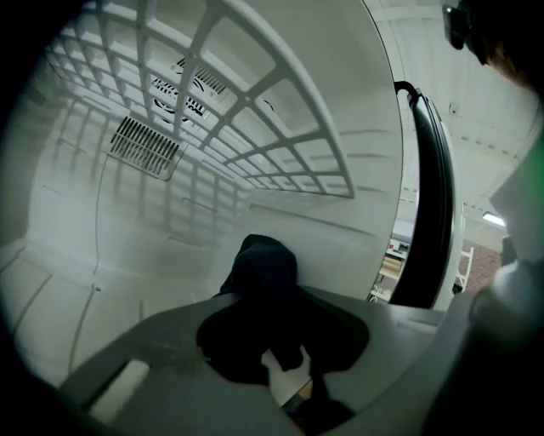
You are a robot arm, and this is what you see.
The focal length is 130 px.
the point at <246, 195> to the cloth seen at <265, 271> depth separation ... 12.4 centimetres
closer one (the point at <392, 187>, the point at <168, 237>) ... The point at <392, 187>
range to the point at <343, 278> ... 9.3 centimetres
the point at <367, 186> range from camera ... 10.2 centimetres
